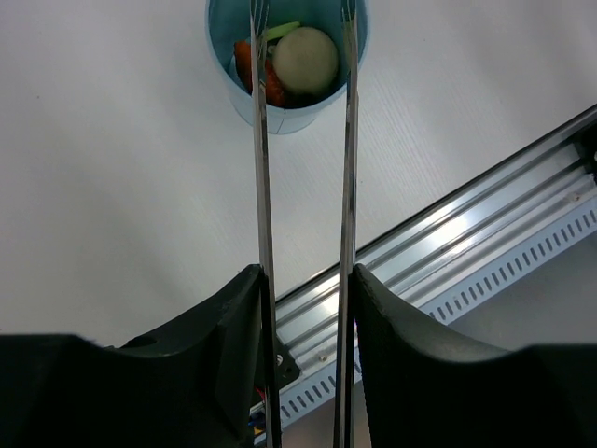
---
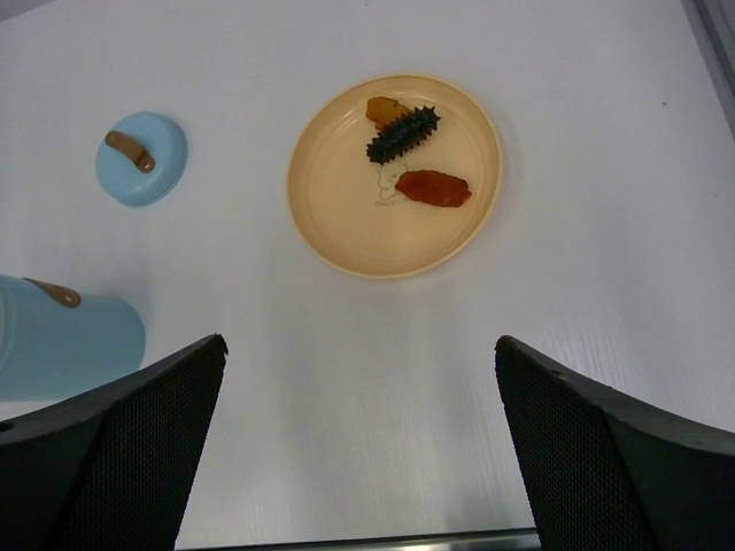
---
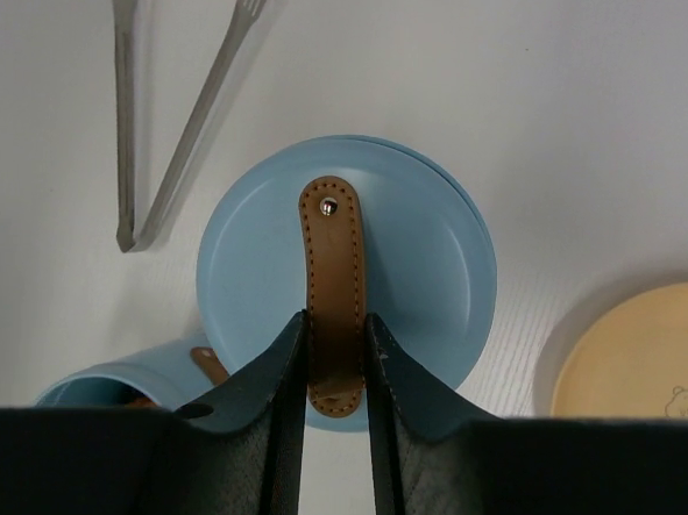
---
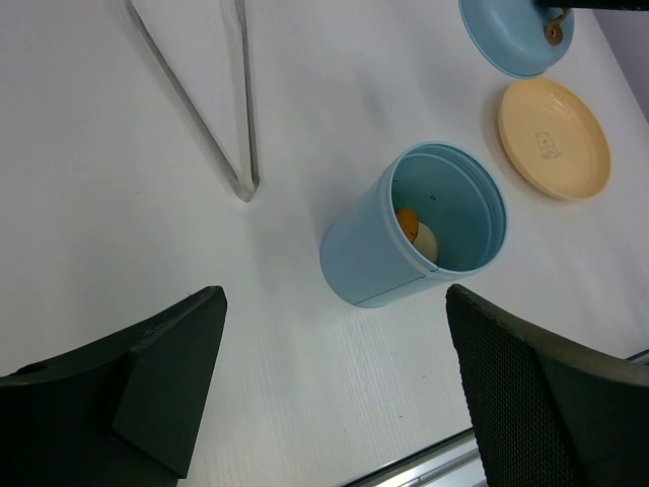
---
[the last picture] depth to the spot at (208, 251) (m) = 0.375
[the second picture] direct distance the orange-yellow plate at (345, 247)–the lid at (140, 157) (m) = 0.250
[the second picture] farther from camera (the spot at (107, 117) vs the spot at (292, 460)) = spot at (107, 117)
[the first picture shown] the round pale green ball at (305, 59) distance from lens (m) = 0.310
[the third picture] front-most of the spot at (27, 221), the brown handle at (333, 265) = brown handle at (333, 265)
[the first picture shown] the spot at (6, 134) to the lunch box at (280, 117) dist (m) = 0.299
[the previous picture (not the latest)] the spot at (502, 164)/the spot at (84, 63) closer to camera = spot at (502, 164)
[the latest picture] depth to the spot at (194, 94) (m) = 0.419
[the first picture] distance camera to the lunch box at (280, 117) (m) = 0.247
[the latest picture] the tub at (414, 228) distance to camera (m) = 0.347
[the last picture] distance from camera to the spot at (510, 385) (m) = 0.094
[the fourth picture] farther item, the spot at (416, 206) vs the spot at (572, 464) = spot at (416, 206)
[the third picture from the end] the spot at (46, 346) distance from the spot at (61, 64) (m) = 0.437
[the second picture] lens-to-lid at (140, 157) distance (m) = 0.480
